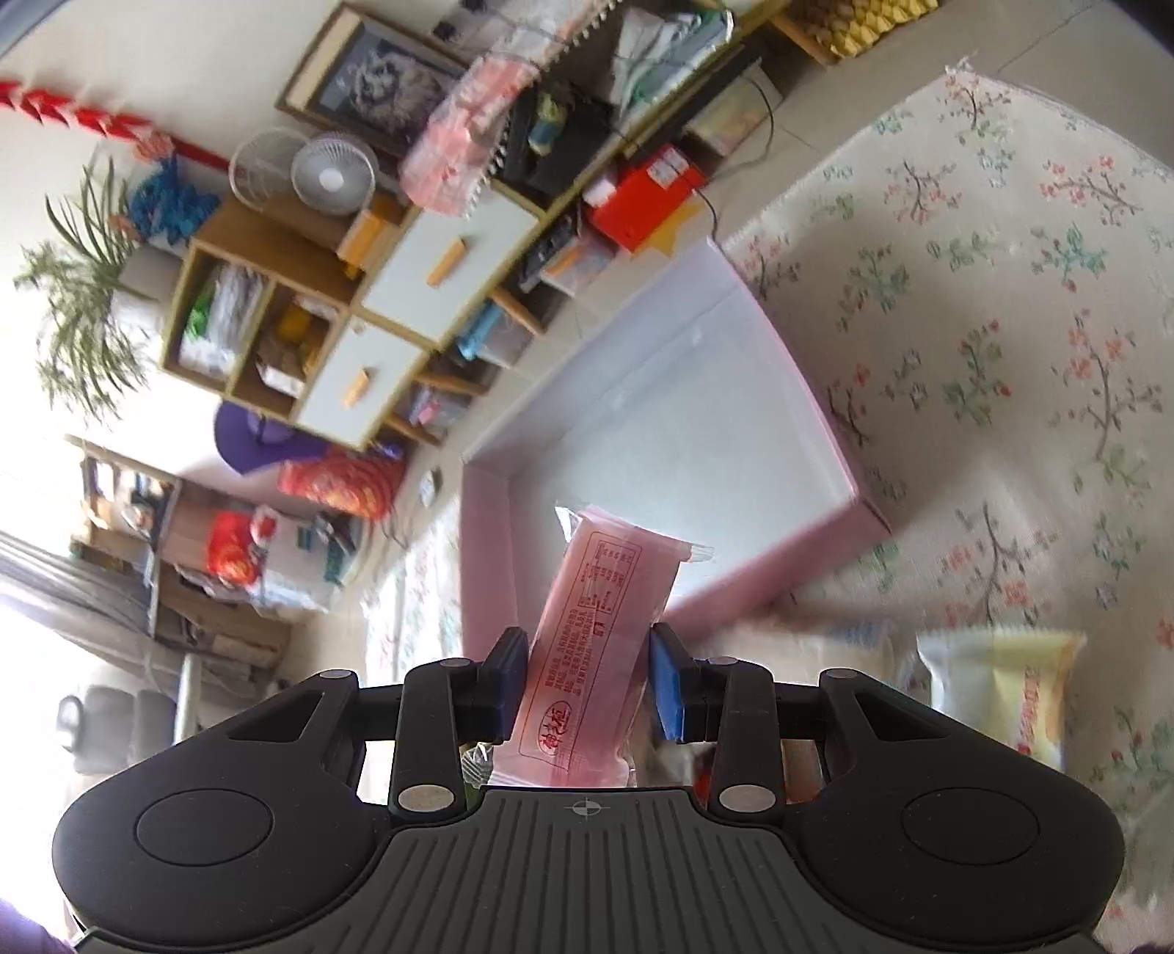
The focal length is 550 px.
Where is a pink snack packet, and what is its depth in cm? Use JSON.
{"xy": [617, 571], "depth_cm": 13.1}
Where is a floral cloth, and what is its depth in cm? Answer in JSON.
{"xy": [968, 279], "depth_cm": 20.3}
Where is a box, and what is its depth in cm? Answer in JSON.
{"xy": [682, 422], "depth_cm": 32.3}
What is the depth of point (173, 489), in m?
1.63
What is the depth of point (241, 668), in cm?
224.1
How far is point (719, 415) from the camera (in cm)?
30.3
